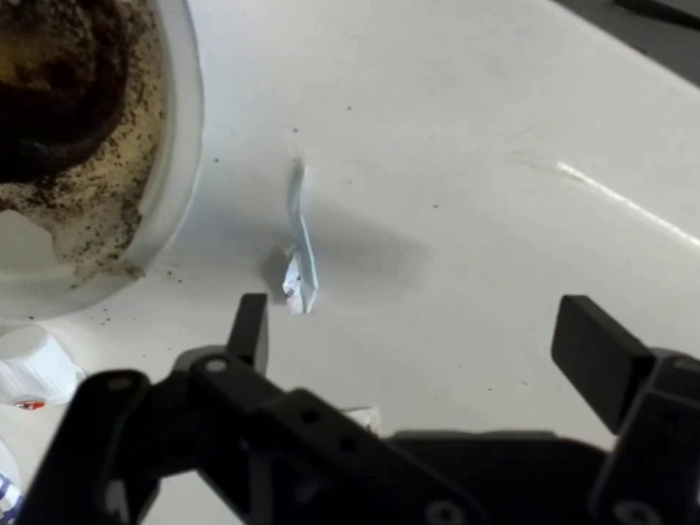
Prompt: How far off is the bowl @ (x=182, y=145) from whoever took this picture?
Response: Approx. 131mm.

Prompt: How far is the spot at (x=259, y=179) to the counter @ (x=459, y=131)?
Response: Approx. 71mm.

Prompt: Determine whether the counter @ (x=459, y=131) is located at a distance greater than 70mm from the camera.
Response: Yes.

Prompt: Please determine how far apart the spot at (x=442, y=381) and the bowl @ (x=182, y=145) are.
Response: Approx. 156mm.

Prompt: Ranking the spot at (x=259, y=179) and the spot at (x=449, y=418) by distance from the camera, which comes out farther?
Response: The spot at (x=449, y=418).

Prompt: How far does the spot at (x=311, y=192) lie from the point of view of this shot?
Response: Approx. 194mm.

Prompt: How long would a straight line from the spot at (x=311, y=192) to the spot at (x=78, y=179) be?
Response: Approx. 85mm.

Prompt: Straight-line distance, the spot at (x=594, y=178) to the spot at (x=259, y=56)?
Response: Approx. 119mm.

